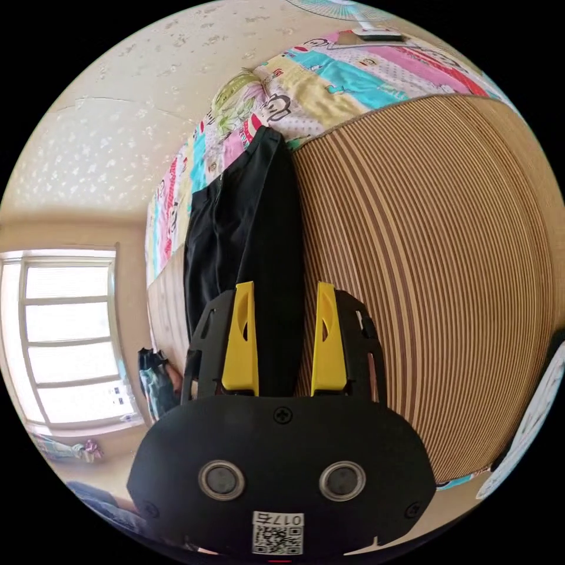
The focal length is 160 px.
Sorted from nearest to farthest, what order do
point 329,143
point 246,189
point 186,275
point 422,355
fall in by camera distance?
point 422,355
point 329,143
point 246,189
point 186,275

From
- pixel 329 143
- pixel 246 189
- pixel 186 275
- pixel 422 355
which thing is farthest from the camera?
pixel 186 275

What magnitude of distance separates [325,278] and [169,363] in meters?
1.02

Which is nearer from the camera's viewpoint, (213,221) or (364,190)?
(364,190)

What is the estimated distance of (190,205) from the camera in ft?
1.80

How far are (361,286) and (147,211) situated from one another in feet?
6.13

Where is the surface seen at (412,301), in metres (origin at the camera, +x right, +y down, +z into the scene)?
(0.177, 0.018, 0.182)

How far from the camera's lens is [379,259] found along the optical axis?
208 millimetres

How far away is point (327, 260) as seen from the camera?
0.26 m

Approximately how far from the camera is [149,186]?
3.049 feet

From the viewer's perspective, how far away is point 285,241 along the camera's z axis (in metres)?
0.26

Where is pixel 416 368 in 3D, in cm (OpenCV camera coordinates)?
(19.4, 11.6, 17.3)

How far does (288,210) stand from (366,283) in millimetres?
174

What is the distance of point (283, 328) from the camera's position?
269 mm

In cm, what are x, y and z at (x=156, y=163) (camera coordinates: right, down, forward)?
(-89.6, -88.3, 76.0)

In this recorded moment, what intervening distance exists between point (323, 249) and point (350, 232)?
0.170 ft

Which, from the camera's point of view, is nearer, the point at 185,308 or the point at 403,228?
the point at 403,228

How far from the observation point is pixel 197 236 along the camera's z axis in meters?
0.47

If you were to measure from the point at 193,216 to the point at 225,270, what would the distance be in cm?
32.2

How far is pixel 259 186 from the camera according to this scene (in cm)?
32.1

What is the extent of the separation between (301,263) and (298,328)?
11.0cm

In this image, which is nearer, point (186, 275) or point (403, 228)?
point (403, 228)

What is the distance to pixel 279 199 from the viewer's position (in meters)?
0.26
